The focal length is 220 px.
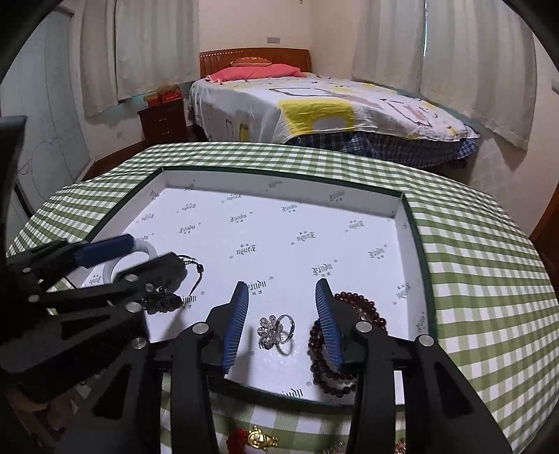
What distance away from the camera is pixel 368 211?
0.775ft

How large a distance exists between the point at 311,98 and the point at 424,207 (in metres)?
0.41

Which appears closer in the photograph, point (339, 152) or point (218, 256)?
point (218, 256)

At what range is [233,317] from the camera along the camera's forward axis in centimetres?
8.7

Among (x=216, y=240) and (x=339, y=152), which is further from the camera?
(x=339, y=152)

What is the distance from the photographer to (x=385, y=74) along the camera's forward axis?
1256mm

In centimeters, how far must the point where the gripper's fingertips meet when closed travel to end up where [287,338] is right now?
3.8

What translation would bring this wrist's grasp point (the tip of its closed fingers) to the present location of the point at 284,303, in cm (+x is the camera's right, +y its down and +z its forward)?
(0.1, 1.7, 3.0)

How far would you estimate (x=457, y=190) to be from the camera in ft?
1.06

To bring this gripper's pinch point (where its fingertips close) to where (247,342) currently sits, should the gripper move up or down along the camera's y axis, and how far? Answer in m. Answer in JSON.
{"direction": "down", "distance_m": 0.040}

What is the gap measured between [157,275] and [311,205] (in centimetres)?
18.2

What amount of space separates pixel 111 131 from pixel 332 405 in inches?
108.00

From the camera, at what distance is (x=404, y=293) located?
16.0 cm

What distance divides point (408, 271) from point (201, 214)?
226mm

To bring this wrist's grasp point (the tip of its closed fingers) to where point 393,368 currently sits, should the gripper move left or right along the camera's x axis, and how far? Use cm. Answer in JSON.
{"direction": "right", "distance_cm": 3.5}

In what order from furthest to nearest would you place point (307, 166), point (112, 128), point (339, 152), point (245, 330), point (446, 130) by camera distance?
point (112, 128)
point (446, 130)
point (339, 152)
point (307, 166)
point (245, 330)

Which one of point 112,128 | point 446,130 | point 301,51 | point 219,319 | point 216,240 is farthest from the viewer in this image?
point 301,51

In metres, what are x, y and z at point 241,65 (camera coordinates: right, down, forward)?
(-0.402, -1.658, 1.597)

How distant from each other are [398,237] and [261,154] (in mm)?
306

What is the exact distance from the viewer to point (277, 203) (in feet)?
0.82

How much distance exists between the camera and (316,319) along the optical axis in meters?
0.15

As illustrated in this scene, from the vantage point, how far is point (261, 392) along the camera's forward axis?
85 millimetres

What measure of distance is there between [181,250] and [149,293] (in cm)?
6.2

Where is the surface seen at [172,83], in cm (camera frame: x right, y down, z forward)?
(-113.5, -155.0, 158.8)

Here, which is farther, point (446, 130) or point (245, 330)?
point (446, 130)

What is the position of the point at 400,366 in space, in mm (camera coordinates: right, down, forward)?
(45, 51, 61)

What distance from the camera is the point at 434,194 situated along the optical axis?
30.6 centimetres
